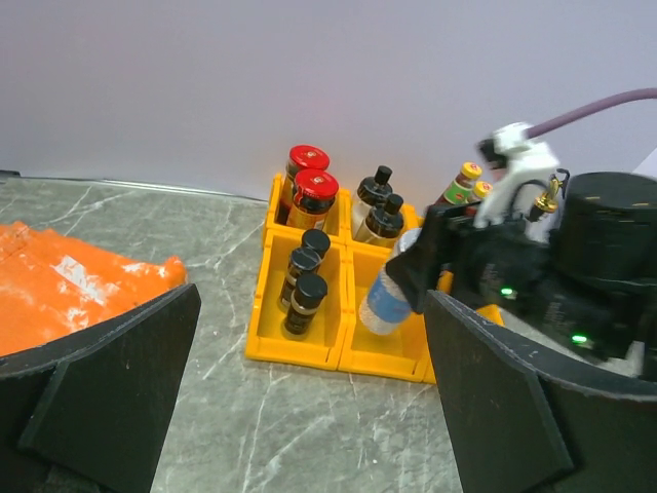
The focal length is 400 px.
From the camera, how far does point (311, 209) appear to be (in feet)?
1.943

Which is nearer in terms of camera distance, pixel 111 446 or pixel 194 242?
pixel 111 446

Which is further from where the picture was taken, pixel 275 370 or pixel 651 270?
pixel 275 370

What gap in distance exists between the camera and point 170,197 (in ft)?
2.252

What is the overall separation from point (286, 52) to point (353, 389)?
0.478 m

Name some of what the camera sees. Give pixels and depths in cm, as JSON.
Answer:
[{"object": "blue label", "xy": [388, 298], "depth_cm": 45.8}]

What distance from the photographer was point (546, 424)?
6.6 cm

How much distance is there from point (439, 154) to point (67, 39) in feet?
1.951

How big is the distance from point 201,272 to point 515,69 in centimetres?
58.3

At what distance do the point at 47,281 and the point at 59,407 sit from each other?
0.503m

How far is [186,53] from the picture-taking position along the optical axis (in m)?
0.551

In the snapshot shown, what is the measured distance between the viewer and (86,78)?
555mm

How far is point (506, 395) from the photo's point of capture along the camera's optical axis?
0.267ft

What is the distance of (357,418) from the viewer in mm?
510

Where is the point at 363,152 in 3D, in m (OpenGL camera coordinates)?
(0.065, 0.171, -0.711)

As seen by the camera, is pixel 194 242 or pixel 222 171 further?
pixel 222 171

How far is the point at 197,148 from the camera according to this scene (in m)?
0.665

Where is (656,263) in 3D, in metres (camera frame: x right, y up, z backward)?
(0.187, -0.008, -0.225)
